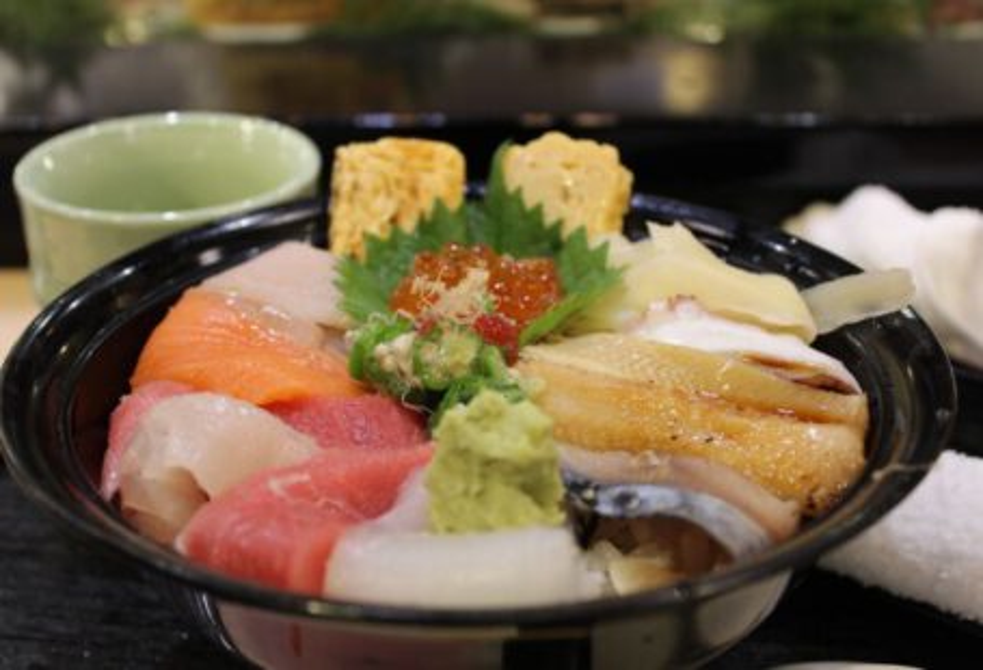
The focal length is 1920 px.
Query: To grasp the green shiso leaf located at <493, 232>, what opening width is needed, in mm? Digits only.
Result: 63
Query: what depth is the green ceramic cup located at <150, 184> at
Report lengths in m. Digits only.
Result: 0.546
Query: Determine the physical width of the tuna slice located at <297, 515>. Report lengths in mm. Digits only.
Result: 25
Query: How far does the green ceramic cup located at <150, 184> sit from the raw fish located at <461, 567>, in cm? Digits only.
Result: 23.4
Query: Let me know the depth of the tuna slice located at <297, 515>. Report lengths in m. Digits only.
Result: 0.363
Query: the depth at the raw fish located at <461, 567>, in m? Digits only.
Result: 0.348
